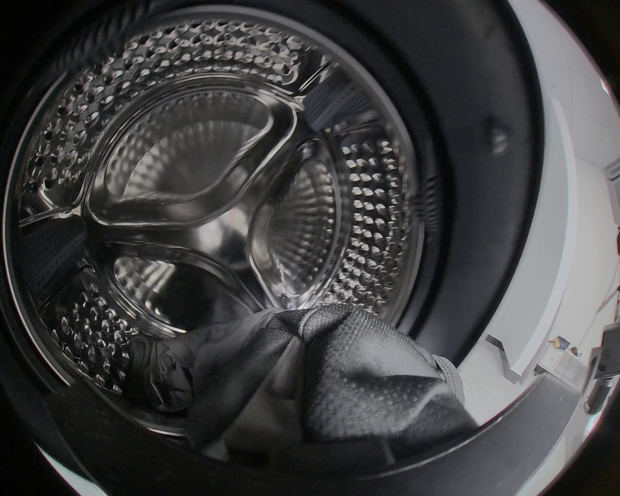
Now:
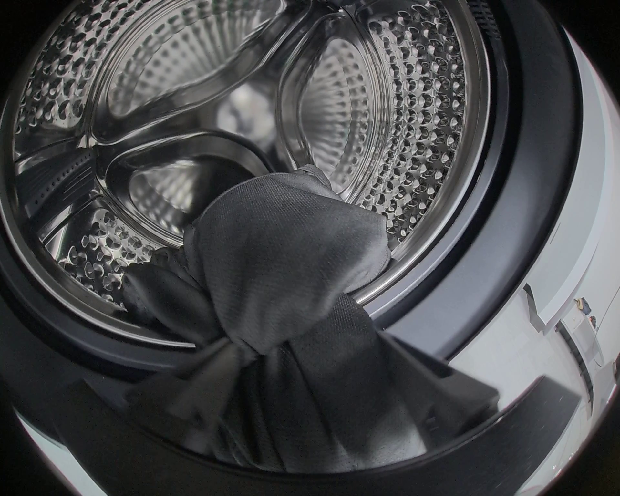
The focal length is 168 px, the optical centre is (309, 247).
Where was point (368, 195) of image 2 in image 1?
[325, 298]
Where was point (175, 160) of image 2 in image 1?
[157, 259]
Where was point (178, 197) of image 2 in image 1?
[157, 285]
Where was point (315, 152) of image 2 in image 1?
[281, 265]
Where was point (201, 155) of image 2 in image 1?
[181, 262]
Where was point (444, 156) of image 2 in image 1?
[387, 278]
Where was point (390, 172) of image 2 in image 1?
[344, 282]
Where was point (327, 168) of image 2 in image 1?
[290, 276]
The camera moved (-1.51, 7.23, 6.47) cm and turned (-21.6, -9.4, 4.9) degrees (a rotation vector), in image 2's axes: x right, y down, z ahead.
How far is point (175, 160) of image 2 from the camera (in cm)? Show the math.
Match in image 1: (157, 259)
Lens distortion: too large to triangulate
Estimated depth: about 18.1 cm
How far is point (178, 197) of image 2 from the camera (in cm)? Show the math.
Match in image 1: (157, 285)
Lens distortion: too large to triangulate
Estimated depth: about 22.3 cm
